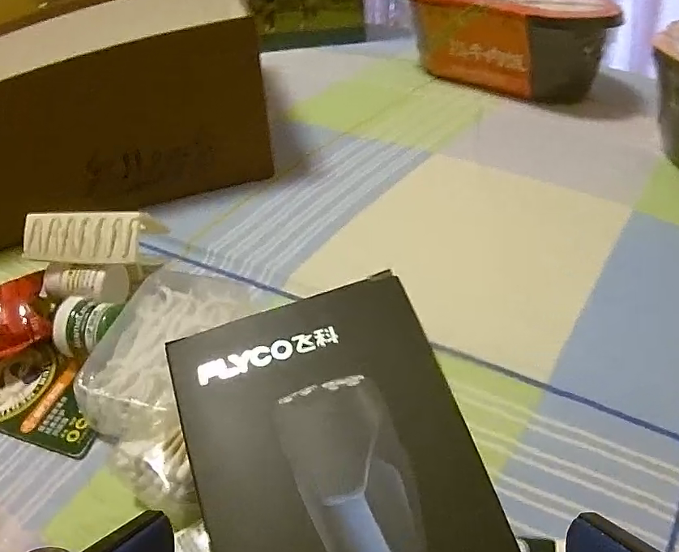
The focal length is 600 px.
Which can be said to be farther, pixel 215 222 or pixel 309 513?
pixel 215 222

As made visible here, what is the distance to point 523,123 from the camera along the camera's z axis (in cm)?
46.7

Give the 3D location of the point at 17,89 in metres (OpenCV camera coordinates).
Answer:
(-0.199, -0.123, 0.325)

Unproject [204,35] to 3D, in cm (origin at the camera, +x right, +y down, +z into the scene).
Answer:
(-8.2, -14.9, 34.3)

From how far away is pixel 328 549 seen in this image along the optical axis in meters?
0.145

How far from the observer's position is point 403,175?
408 mm

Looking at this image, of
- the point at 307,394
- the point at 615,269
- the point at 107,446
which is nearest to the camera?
the point at 307,394

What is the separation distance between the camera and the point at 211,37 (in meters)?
0.344

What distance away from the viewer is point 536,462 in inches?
8.98

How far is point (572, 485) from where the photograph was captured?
0.715 ft

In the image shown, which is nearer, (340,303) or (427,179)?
(340,303)

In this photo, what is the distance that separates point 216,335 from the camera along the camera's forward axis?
187mm

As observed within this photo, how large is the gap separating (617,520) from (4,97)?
1.315 ft

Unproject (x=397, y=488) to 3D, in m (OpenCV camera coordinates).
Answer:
(0.016, 0.057, 0.155)

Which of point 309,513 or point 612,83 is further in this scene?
point 612,83

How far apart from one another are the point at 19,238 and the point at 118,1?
27.5cm

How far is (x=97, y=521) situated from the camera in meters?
0.216

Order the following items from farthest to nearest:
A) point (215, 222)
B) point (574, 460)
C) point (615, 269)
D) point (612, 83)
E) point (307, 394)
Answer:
point (612, 83), point (215, 222), point (615, 269), point (574, 460), point (307, 394)

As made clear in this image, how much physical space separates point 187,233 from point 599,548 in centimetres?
31.8

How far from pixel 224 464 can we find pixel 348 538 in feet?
0.135

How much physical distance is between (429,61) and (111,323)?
0.394 m

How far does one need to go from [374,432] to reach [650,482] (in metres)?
0.134

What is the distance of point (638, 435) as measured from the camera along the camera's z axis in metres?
0.233
